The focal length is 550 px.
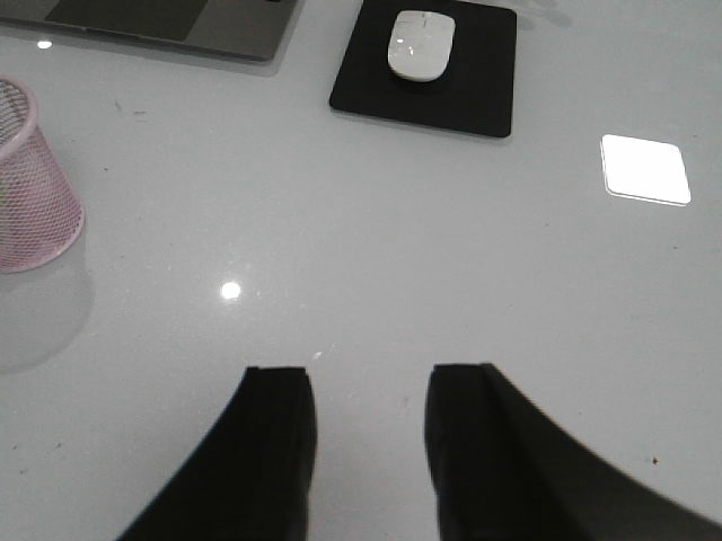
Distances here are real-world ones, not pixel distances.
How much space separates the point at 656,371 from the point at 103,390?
1.141 ft

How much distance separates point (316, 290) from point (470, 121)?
225 millimetres

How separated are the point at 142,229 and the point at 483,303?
0.822ft

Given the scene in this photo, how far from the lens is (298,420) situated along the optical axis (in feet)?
0.293

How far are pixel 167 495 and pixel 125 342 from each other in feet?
1.006

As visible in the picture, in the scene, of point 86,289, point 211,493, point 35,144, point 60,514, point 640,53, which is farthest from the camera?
point 640,53

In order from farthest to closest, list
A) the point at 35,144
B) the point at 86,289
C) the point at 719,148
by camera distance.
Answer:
1. the point at 719,148
2. the point at 86,289
3. the point at 35,144

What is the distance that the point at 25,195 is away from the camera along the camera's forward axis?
34.5cm

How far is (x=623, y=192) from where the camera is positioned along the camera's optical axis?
1.511 ft

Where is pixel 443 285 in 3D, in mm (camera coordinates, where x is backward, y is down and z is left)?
(-395, 20, -61)

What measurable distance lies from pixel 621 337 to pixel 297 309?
22.0cm

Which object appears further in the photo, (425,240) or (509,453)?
(425,240)

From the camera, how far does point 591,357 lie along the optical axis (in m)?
0.368

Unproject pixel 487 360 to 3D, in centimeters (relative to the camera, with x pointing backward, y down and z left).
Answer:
(-36.3, 6.7, -8.5)

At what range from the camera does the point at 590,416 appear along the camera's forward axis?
13.55 inches

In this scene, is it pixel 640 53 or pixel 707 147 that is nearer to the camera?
pixel 707 147

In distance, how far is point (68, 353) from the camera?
34.7cm

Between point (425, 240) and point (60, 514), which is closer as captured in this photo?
point (60, 514)

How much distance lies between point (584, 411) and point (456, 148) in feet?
0.784

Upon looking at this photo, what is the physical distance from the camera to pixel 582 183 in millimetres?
464

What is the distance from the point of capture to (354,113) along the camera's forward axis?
496 mm

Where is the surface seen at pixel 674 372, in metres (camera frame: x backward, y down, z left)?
(-0.366, 0.075, -0.207)

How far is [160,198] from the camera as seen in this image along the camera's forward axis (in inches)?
16.72
